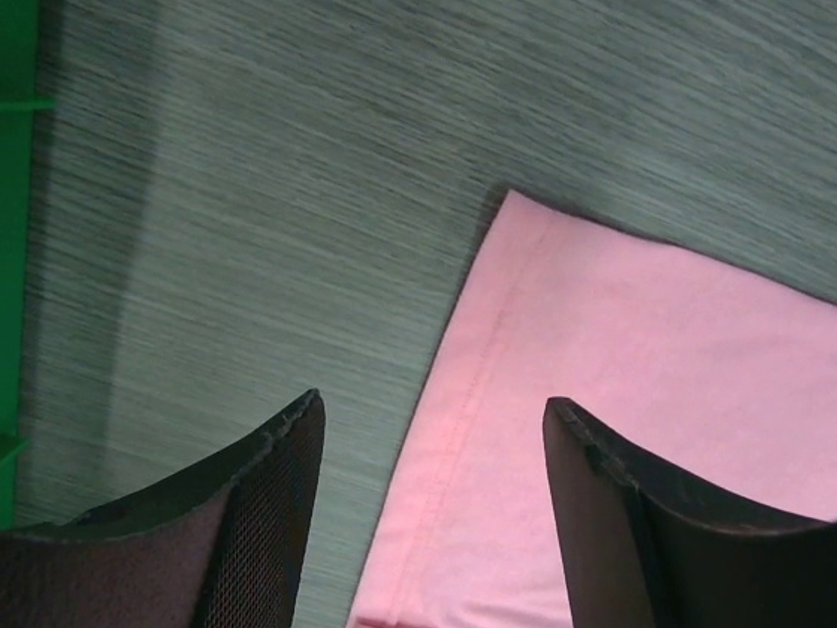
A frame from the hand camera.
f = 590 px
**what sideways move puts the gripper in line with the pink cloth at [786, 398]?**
For the pink cloth at [786, 398]: 0.134 m to the right.

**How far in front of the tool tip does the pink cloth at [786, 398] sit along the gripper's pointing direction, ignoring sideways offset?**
About 0.043 m, forward only.

